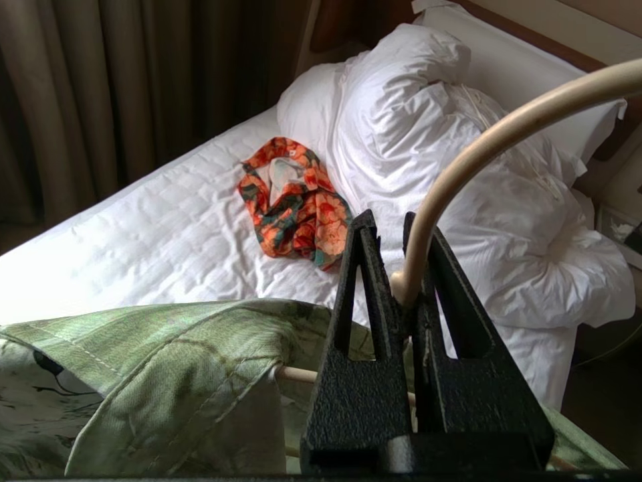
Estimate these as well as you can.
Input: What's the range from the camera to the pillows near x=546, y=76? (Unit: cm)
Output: approximately 127.7 centimeters
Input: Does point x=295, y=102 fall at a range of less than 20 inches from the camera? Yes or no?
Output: no
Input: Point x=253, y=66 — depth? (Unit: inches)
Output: approximately 85.5 inches
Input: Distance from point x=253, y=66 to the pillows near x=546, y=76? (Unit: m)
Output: approximately 1.409 meters
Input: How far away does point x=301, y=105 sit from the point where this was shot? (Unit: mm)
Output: approximately 1318 millimeters
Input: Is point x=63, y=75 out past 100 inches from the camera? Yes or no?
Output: no
